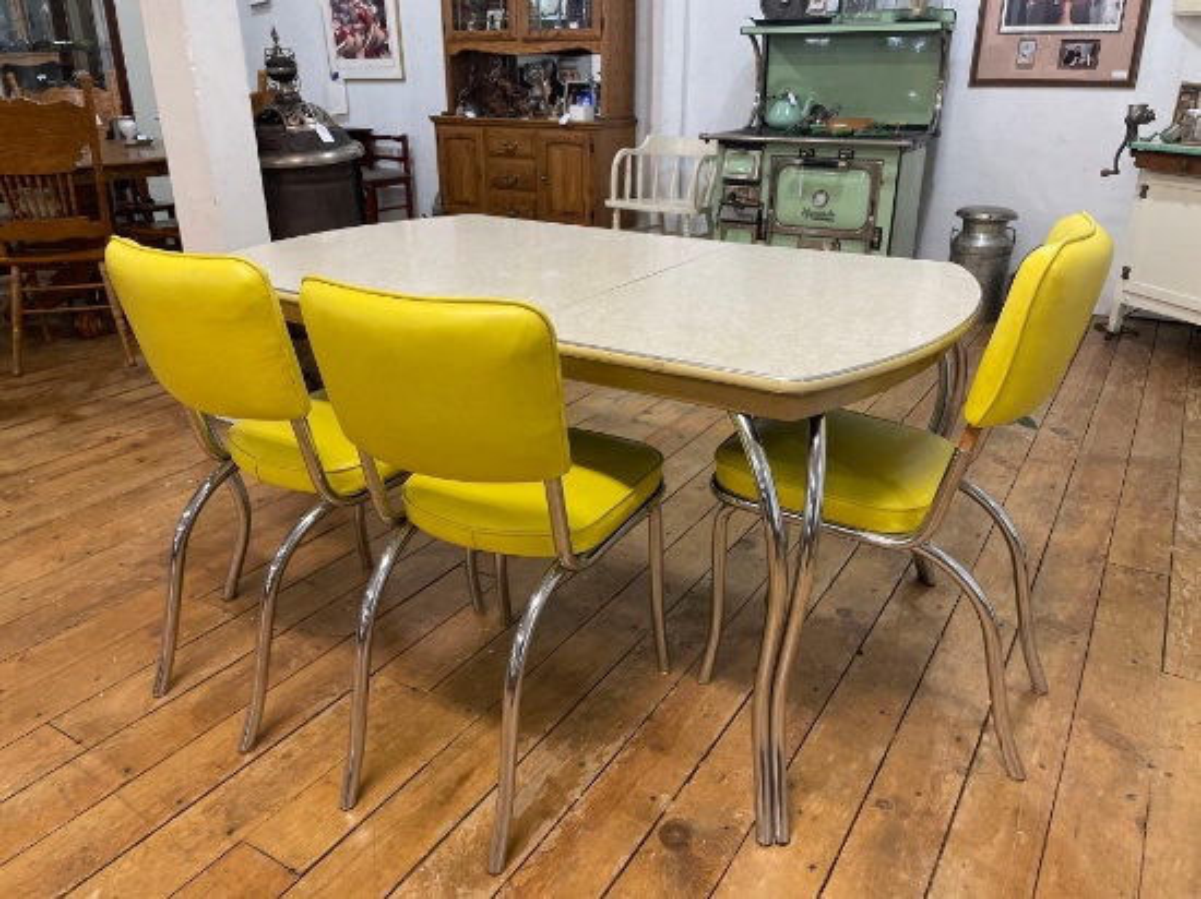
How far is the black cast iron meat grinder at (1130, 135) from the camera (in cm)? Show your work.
Opposite edges: (1145, 103), (1114, 175)
Real size: about 31.1 cm
Size in the image = sqrt((1145 - 1114)^2 + (175 - 103)^2) = 78 px
Focal length: about 920 px
Depth = focal length * real size / size in the image = 920 * 31.1 / 78 = 366.8 cm
